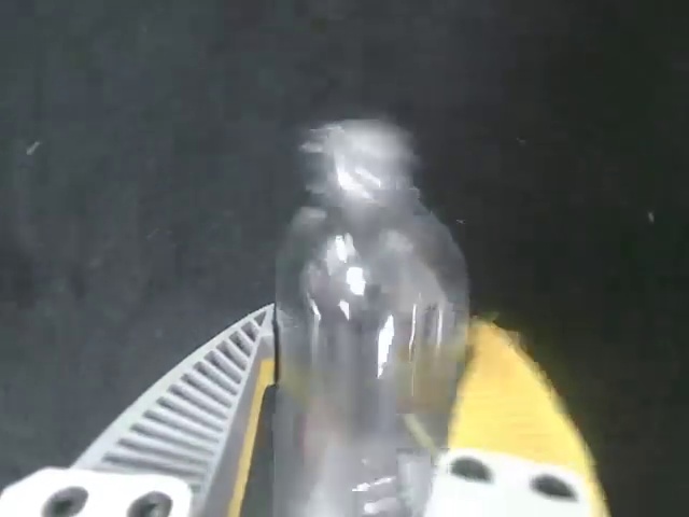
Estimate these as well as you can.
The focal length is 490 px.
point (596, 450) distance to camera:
146 mm
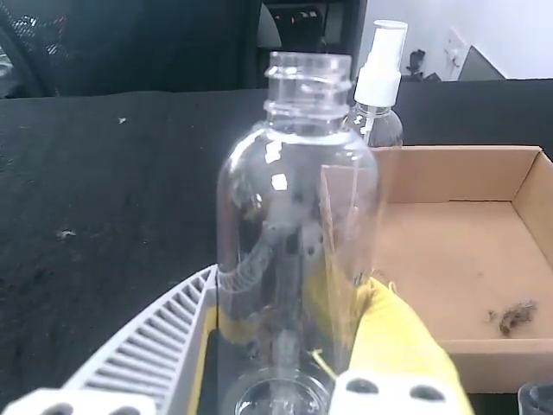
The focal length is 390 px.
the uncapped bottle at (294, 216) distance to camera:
92 mm
